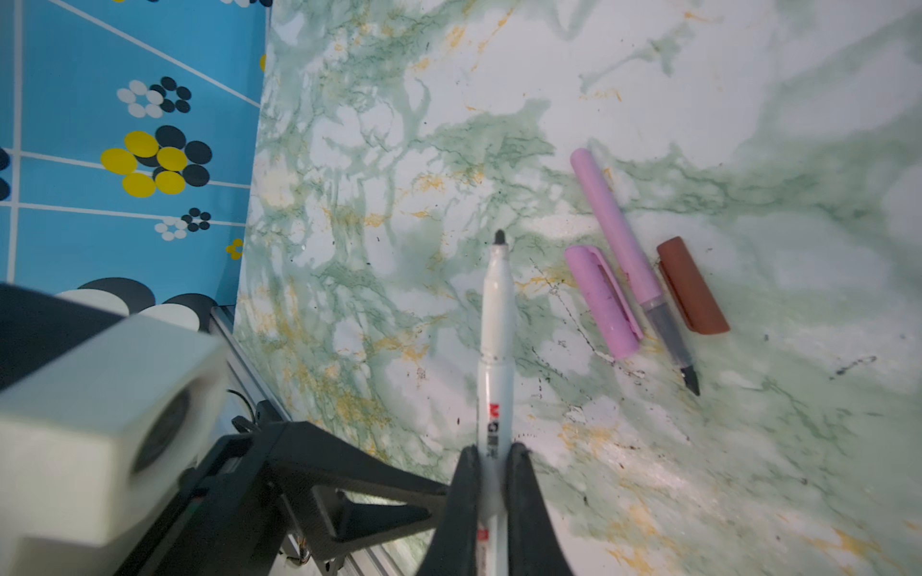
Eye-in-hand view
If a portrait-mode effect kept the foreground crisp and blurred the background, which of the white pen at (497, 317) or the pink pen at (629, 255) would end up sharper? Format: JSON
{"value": "the white pen"}
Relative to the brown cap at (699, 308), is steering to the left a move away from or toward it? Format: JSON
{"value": "away from"}
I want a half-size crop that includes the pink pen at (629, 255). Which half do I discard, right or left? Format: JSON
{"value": "left"}
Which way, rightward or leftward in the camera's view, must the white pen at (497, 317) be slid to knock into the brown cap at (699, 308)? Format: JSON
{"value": "rightward"}
